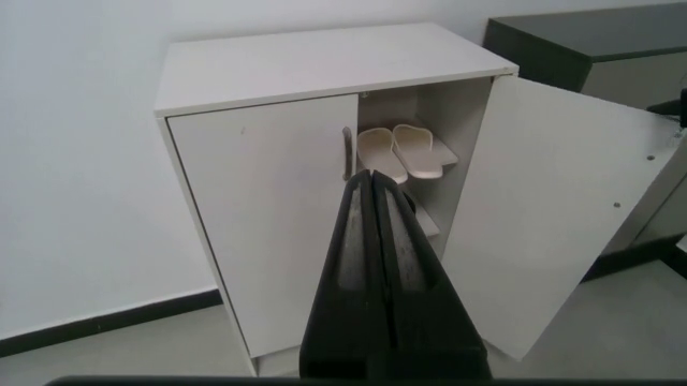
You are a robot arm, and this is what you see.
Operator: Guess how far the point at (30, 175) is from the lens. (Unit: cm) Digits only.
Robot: 59.1
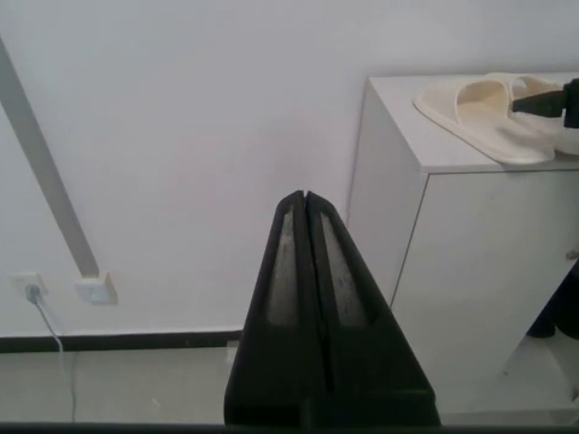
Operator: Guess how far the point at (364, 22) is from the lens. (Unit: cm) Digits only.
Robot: 51.8
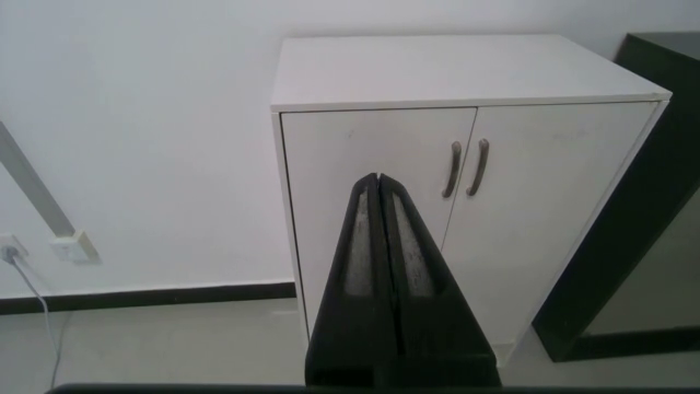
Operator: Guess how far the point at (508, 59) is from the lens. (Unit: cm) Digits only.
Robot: 47.1
